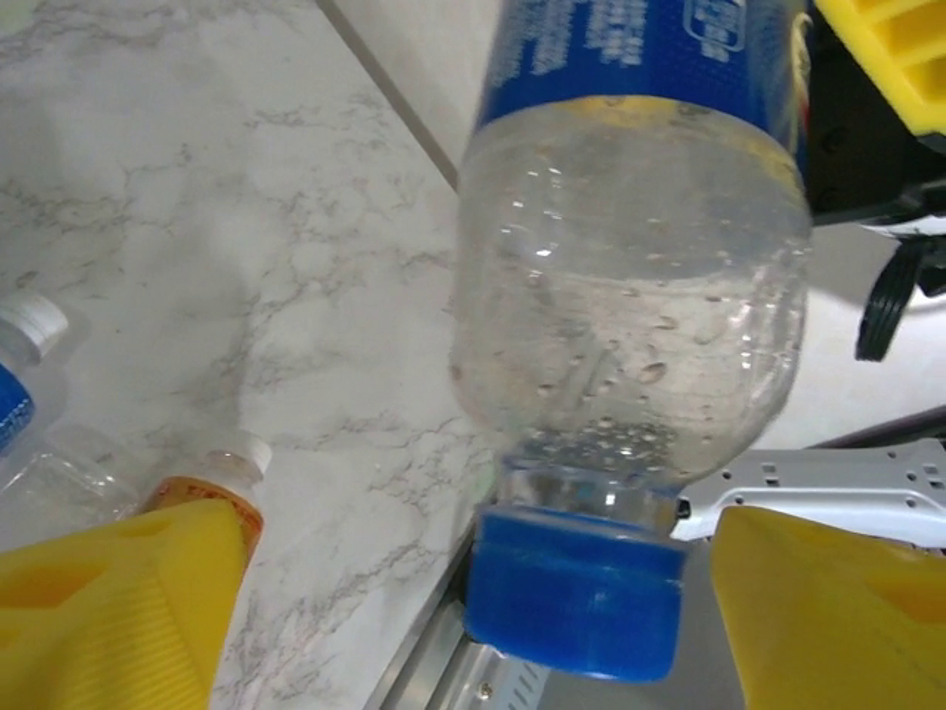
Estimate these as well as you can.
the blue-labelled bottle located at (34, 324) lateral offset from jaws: 205 millimetres left
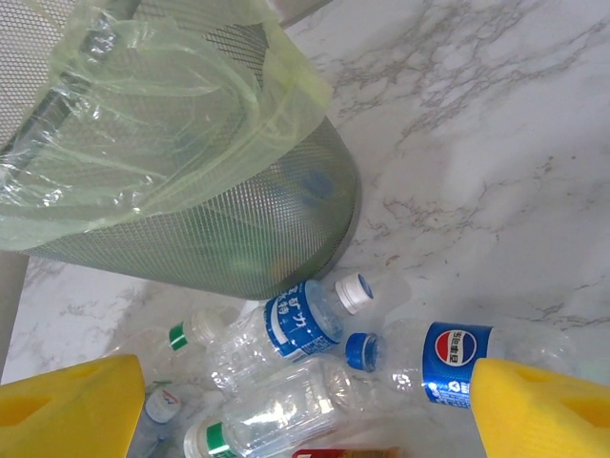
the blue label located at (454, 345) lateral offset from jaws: 98 millimetres right
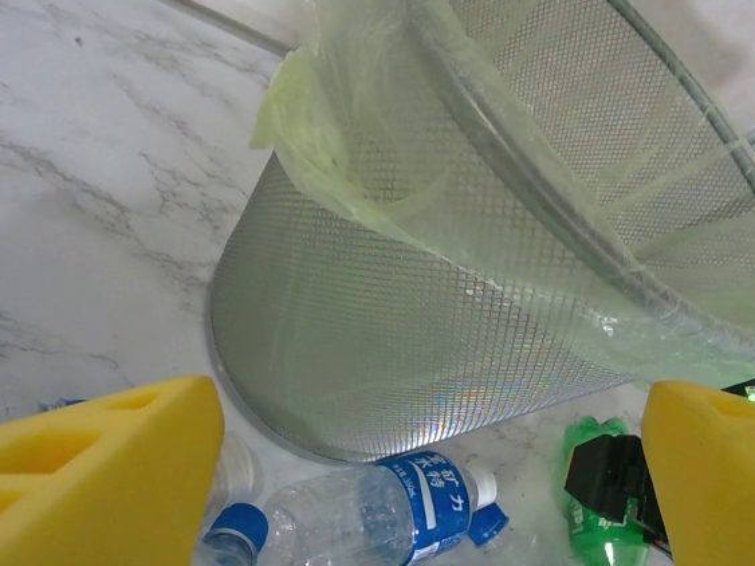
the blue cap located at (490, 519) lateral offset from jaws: 42 millimetres right
